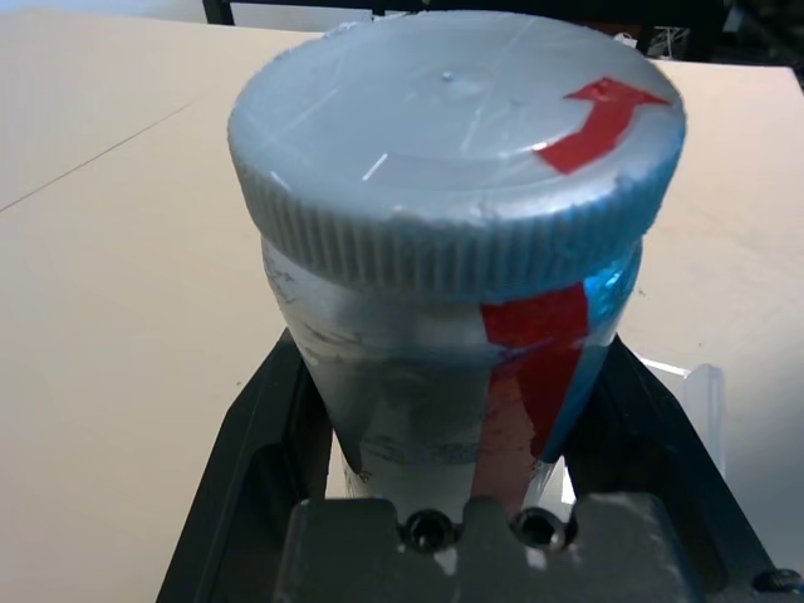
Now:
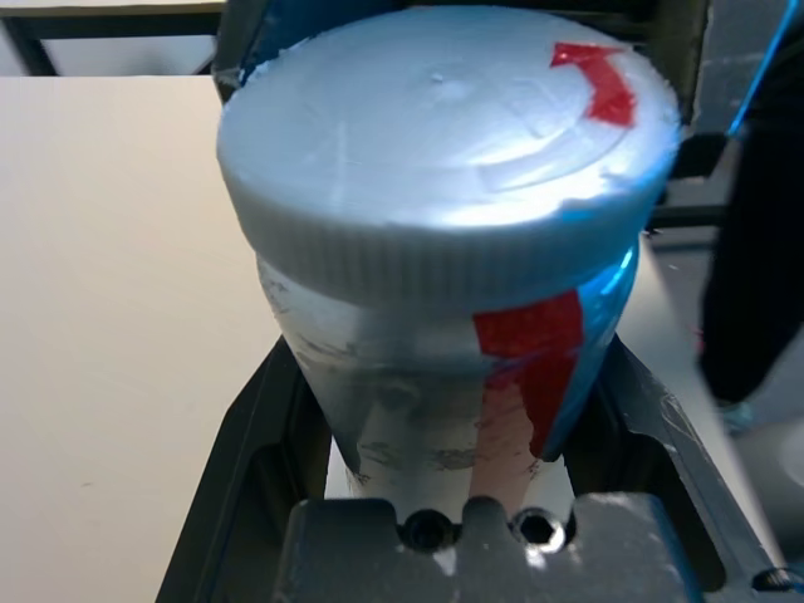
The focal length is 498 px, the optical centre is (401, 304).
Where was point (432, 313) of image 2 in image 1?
moved
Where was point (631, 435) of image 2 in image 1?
on the gripper
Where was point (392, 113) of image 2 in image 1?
moved
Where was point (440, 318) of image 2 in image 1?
moved
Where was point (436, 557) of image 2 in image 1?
on the gripper
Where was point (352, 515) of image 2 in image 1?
on the gripper
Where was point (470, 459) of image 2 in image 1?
on the gripper
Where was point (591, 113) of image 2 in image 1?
moved
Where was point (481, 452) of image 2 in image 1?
on the gripper
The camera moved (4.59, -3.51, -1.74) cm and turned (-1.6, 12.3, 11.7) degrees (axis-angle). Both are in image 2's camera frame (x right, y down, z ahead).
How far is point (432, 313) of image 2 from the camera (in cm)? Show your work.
In image 1: it moved, so can't triangulate
Depth by eye ≈ 5.8 cm
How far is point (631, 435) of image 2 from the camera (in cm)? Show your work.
In image 1: it moves with the camera, so can't triangulate
Depth by eye ≈ 7.7 cm
